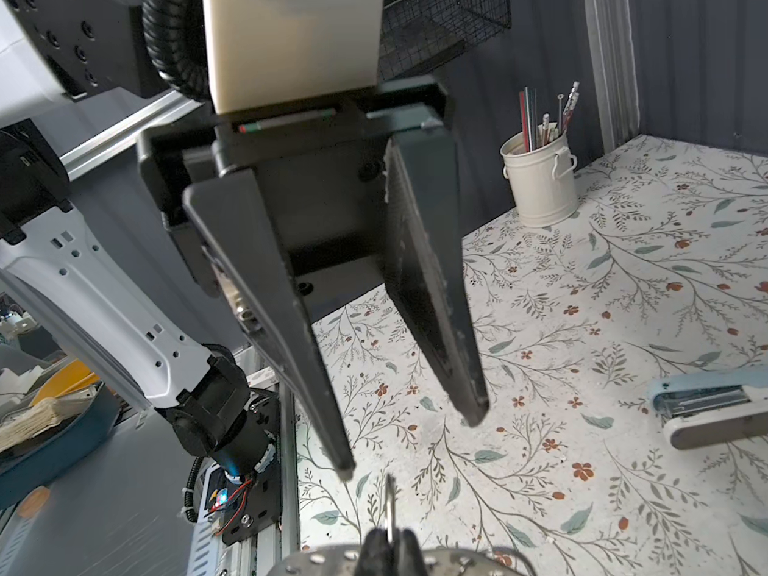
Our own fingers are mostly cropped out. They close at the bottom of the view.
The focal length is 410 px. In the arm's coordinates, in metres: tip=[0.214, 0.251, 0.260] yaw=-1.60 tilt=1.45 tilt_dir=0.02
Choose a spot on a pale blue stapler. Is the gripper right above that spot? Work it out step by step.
Pale blue stapler: pixel (741, 405)
Spot straight below the gripper: (388, 551)
Gap right in the picture ≈ 0.194 m
Gap up in the picture ≈ 0.165 m
Picture right, in the arm's axes = (cos(yaw), sin(yaw)) = (cos(-1.60), sin(-1.60)) = (-0.029, -1.000)
Picture up, in the arm's axes = (-sin(yaw), cos(yaw)) = (1.000, -0.029)
Move = gap right · picture right + gap up · picture up = 0.194 · (-0.029, -1.000) + 0.165 · (1.000, -0.029) = (0.159, -0.199) m
New position = tip + move = (0.214, 0.251) + (0.159, -0.199) = (0.373, 0.052) m
Distance to move = √(0.159² + (-0.199)²) = 0.255 m
Lined up (within 0.02 m)? 0.255 ≥ 0.02, so no
